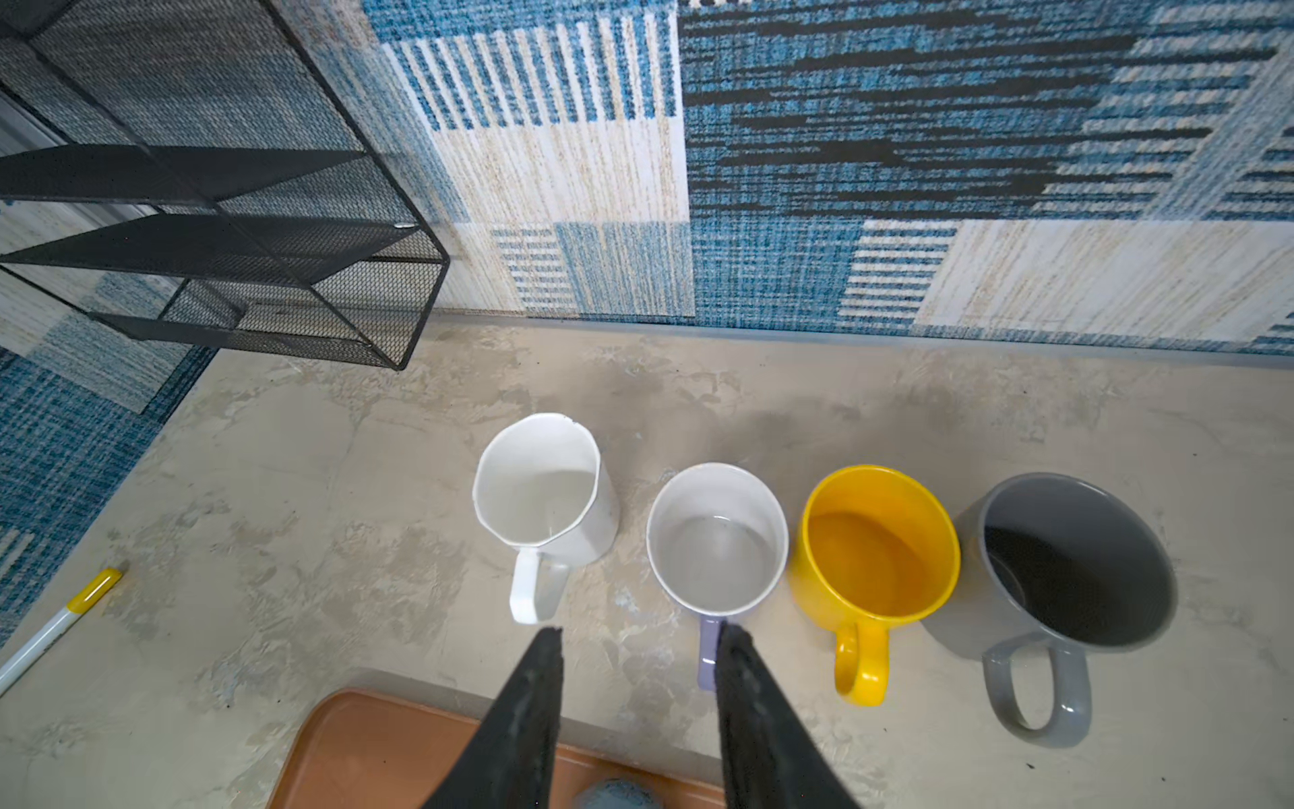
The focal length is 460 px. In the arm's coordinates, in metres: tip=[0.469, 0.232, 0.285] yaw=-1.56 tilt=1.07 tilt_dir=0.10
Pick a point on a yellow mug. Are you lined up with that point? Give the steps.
Yellow mug: pixel (875, 553)
Where the gripper would land if it went straight down: (698, 705)
Offset right in the picture ≈ 0.135 m
Offset up in the picture ≈ 0.085 m
Picture right, in the arm's axes = (cos(yaw), sin(yaw)) = (cos(-1.56), sin(-1.56)) = (0.011, -1.000)
Picture up, in the arm's axes = (-sin(yaw), cos(yaw)) = (1.000, 0.011)
Move = offset right × picture right + offset up × picture up = 0.135 × (0.011, -1.000) + 0.085 × (1.000, 0.011) = (0.086, -0.134) m
Goal = tip + move = (0.469, 0.232) + (0.086, -0.134) = (0.555, 0.098) m
Distance to move = √(0.086² + (-0.134)²) = 0.159 m
Lined up (within 0.02 m)? 0.159 ≥ 0.02, so no
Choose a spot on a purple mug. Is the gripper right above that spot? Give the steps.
Purple mug: pixel (718, 543)
Where the gripper would land if it went straight down: (698, 705)
Offset right in the picture ≈ 0.025 m
Offset up in the picture ≈ 0.099 m
Picture right, in the arm's axes = (cos(yaw), sin(yaw)) = (cos(-1.56), sin(-1.56)) = (0.011, -1.000)
Picture up, in the arm's axes = (-sin(yaw), cos(yaw)) = (1.000, 0.011)
Move = offset right × picture right + offset up × picture up = 0.025 × (0.011, -1.000) + 0.099 × (1.000, 0.011) = (0.099, -0.024) m
Goal = tip + move = (0.469, 0.232) + (0.099, -0.024) = (0.568, 0.208) m
Distance to move = √(0.099² + (-0.024)²) = 0.102 m
Lined up (within 0.02 m)? 0.102 ≥ 0.02, so no
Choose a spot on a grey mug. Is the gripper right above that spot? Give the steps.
Grey mug: pixel (1072, 560)
Where the gripper would land if it went straight down: (698, 705)
Offset right in the picture ≈ 0.224 m
Offset up in the picture ≈ 0.061 m
Picture right, in the arm's axes = (cos(yaw), sin(yaw)) = (cos(-1.56), sin(-1.56)) = (0.011, -1.000)
Picture up, in the arm's axes = (-sin(yaw), cos(yaw)) = (1.000, 0.011)
Move = offset right × picture right + offset up × picture up = 0.224 × (0.011, -1.000) + 0.061 × (1.000, 0.011) = (0.063, -0.223) m
Goal = tip + move = (0.469, 0.232) + (0.063, -0.223) = (0.532, 0.009) m
Distance to move = √(0.063² + (-0.223)²) = 0.232 m
Lined up (within 0.02 m)? 0.232 ≥ 0.02, so no
